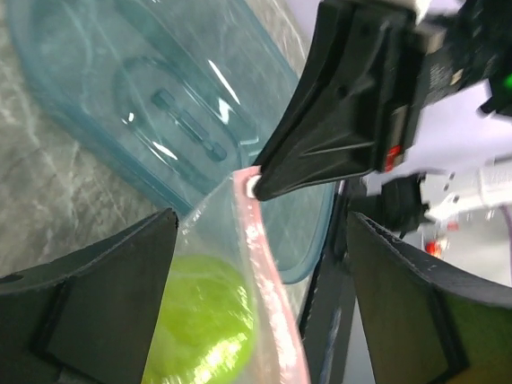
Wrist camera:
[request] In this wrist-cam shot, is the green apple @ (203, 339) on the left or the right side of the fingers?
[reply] left
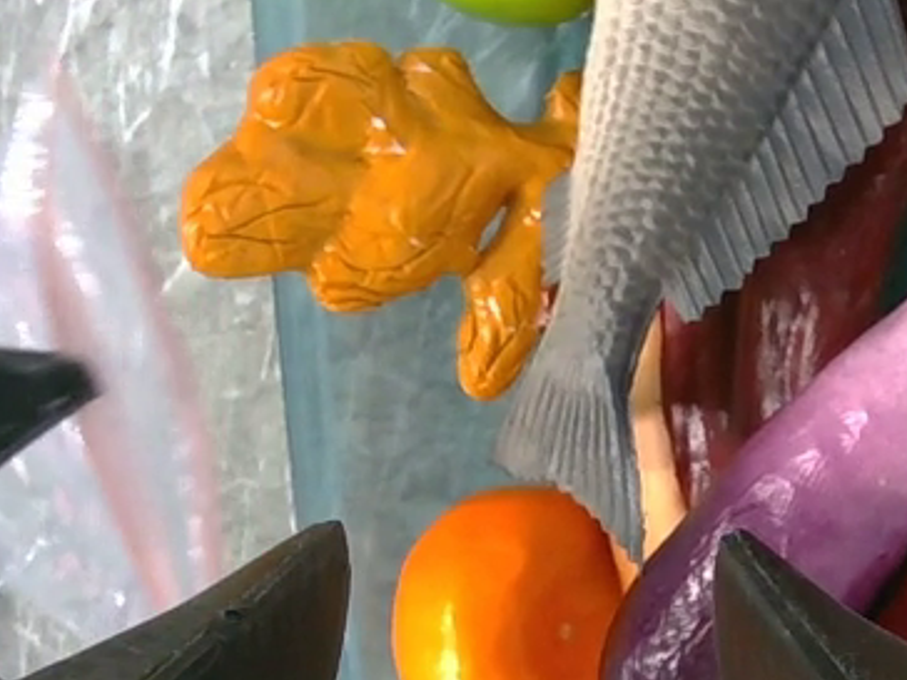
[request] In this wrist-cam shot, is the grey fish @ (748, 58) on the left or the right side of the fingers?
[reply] right
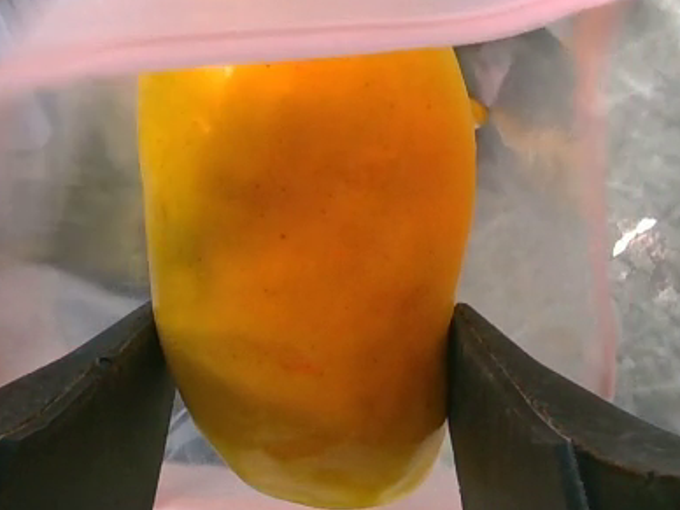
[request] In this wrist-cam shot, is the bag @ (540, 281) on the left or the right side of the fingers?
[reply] right
